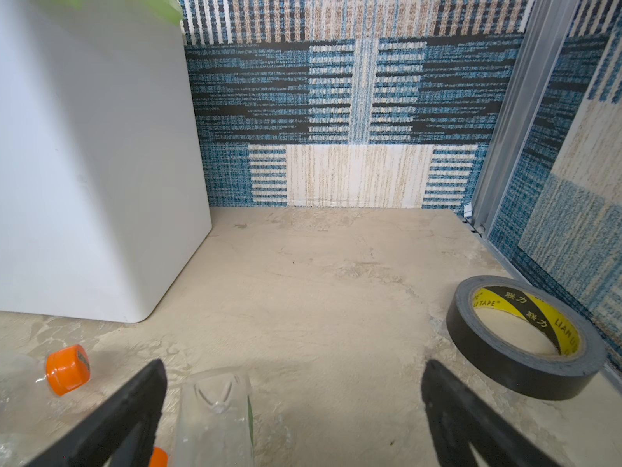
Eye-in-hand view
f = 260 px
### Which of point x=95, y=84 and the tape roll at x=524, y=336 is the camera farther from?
The tape roll at x=524, y=336 is farther.

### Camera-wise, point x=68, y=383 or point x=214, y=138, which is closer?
Point x=68, y=383 is nearer.

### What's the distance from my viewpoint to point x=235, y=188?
Looks like 0.502 m.

